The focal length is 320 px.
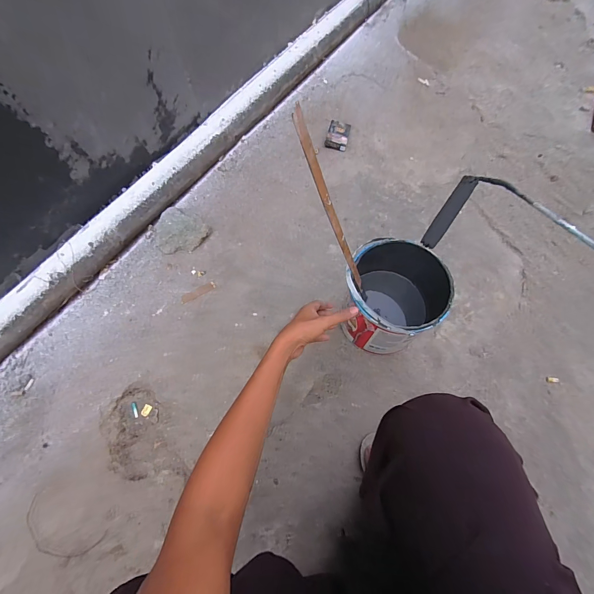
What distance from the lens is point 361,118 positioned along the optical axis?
39.79 inches

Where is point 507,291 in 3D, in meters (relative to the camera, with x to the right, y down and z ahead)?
(0.512, -0.013, 0.783)

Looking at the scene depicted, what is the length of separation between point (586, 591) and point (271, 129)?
126.0 cm

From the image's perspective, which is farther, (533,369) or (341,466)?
(533,369)

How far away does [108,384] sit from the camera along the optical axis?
0.698 meters

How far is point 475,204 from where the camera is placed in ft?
2.858

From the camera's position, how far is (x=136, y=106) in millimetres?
718

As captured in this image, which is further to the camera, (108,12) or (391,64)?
(391,64)

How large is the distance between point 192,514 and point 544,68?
5.321ft

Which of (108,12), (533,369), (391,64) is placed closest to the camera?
(108,12)

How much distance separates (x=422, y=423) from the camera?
328 mm

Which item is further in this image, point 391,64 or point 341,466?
point 391,64

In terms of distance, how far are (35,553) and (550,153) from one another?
154.0cm

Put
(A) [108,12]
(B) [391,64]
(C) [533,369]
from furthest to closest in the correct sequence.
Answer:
(B) [391,64] > (C) [533,369] > (A) [108,12]

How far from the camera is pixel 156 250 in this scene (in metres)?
0.814

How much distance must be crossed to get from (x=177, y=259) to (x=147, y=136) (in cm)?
30.6

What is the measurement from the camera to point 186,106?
823 millimetres

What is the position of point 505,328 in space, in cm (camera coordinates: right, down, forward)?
(48.2, 7.3, 74.3)

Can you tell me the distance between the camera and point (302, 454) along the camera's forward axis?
63.9 cm

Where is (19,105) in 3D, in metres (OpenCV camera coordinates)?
(-0.471, -0.325, 0.546)

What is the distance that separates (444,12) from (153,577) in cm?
179.1

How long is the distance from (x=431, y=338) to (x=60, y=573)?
0.843m

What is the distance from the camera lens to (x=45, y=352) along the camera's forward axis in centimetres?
72.2
